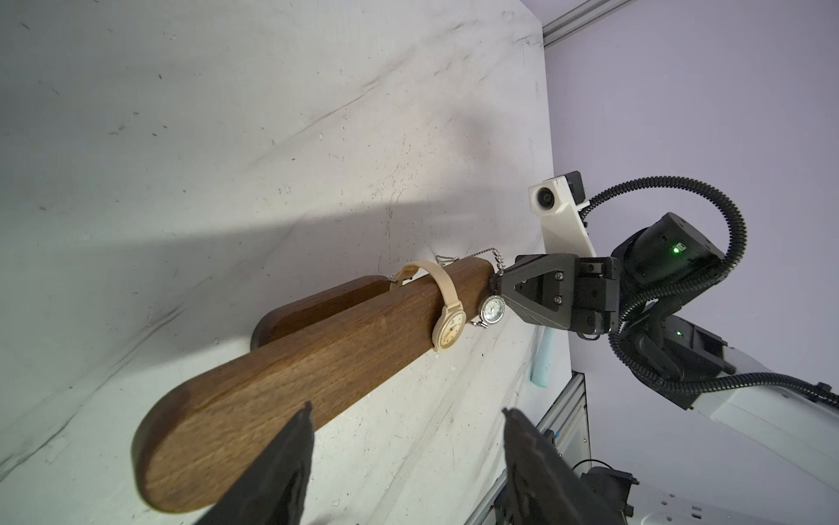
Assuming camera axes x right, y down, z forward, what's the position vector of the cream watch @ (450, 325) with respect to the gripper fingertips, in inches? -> (1.1, -0.2, 4.7)
